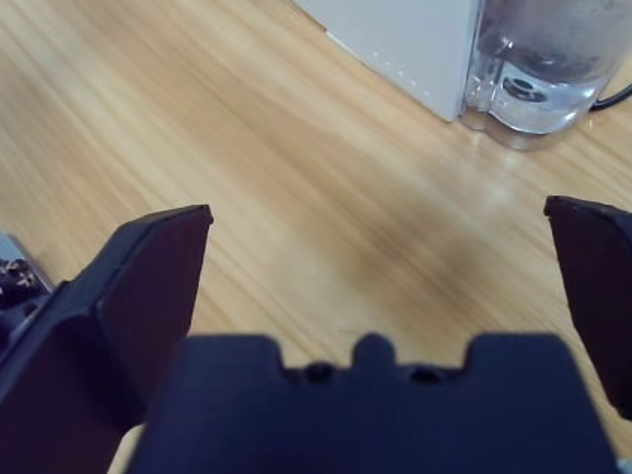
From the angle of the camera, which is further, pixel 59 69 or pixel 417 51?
pixel 59 69

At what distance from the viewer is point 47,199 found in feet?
1.177

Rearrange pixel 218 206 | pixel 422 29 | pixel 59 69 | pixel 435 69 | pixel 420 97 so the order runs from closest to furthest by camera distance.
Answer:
pixel 422 29, pixel 435 69, pixel 420 97, pixel 218 206, pixel 59 69

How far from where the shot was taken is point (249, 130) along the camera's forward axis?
34.0 cm

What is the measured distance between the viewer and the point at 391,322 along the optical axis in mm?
279

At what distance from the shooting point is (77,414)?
8.3 cm

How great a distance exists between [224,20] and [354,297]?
0.250m

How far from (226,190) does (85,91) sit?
154 mm

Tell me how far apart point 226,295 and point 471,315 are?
0.528 ft

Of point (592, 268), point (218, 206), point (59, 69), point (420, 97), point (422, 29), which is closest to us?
point (592, 268)

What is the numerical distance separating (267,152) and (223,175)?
0.116 ft

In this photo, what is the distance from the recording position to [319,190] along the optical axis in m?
0.315

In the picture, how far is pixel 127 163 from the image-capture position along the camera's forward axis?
353 mm

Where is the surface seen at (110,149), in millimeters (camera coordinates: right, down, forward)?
(-154, -66, 359)

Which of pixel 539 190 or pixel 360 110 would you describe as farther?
pixel 360 110

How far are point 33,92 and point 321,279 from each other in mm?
288

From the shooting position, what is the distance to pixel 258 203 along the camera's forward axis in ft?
1.056

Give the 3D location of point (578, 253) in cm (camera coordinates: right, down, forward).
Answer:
(6.5, 0.4, 10.4)

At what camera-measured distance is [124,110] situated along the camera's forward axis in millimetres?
367

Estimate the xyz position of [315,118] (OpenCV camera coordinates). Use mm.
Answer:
(0, -88, 331)

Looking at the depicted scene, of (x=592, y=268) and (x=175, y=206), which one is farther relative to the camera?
(x=175, y=206)

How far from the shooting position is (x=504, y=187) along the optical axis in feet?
0.941
